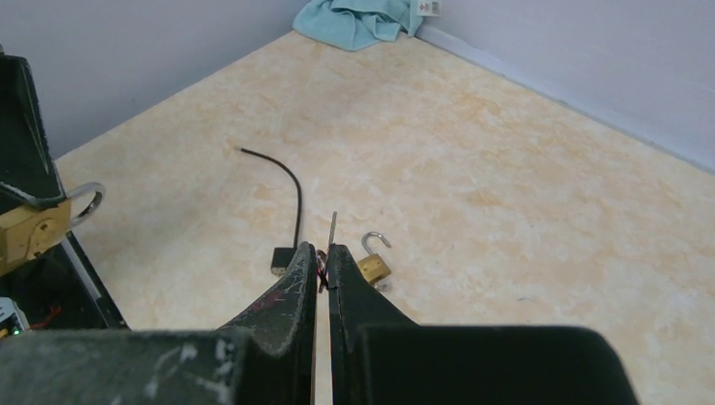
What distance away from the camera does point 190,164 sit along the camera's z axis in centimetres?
66.0

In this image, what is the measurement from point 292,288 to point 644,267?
556 millimetres

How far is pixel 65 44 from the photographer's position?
2.116ft

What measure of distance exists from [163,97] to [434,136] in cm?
54.3

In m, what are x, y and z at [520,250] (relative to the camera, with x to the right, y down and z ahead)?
(0.205, 0.060, 0.540)

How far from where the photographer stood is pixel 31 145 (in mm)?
186

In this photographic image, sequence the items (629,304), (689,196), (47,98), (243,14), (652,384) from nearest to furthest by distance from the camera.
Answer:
(652,384)
(629,304)
(689,196)
(47,98)
(243,14)

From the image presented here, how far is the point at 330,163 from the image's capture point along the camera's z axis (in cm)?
64.7

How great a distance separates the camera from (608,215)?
56.6cm

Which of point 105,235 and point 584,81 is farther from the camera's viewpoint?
point 584,81

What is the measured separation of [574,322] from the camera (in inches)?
18.90

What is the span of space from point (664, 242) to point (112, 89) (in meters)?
0.895

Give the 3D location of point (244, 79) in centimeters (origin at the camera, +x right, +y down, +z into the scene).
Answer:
(-21.9, -23.8, 79.5)

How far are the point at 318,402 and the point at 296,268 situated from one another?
0.376 m

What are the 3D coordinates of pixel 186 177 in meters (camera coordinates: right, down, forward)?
(-0.269, -0.040, 0.645)

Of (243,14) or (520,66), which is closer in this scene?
(520,66)

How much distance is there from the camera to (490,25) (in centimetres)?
76.2

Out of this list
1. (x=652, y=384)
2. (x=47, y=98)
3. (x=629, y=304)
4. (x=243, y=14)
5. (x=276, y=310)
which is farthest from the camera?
(x=243, y=14)

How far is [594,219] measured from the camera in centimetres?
56.4

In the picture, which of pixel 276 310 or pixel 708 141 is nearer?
pixel 276 310

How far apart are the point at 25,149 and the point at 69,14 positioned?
23.71 inches

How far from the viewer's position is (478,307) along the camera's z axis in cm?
49.5

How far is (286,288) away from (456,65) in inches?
30.17
